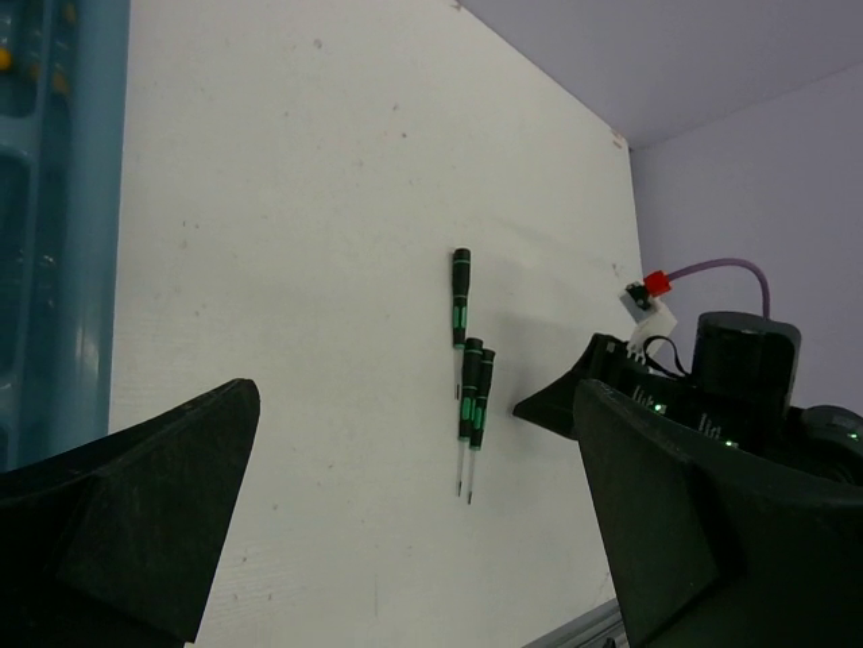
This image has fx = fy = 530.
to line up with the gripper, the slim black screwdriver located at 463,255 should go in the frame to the left.
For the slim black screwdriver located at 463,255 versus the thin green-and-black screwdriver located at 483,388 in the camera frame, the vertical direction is up.
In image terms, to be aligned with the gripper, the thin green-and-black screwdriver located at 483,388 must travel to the left.
